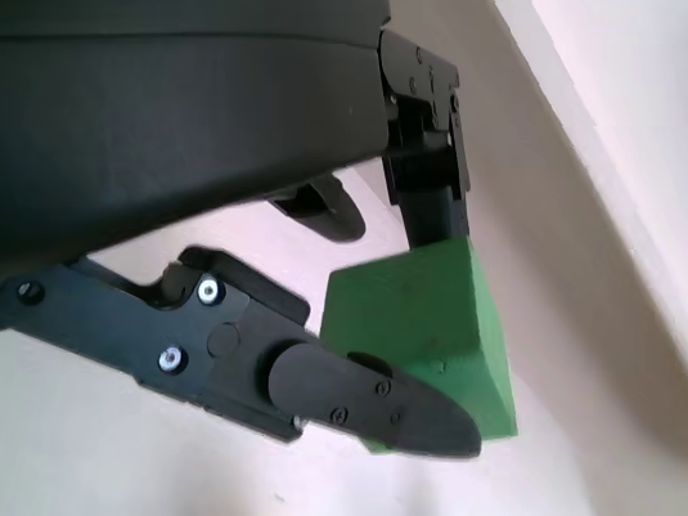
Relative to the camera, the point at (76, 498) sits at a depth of 18.1 centimeters.
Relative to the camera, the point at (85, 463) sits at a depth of 18.9 centimeters.
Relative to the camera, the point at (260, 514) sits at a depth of 24.1 centimeters.
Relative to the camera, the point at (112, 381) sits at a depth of 21.1 centimeters.
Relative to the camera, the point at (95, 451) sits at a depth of 19.4 centimeters.
